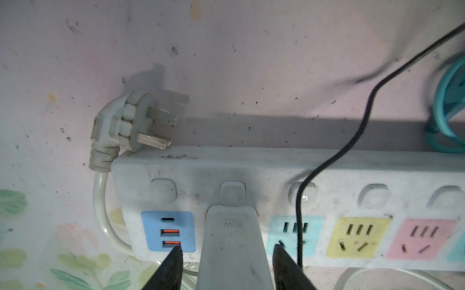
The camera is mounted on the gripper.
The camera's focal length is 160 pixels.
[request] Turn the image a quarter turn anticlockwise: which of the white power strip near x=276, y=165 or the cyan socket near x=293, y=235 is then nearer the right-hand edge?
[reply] the cyan socket
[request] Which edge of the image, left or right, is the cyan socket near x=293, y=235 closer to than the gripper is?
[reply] right
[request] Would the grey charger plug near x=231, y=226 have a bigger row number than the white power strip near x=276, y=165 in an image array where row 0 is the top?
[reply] yes
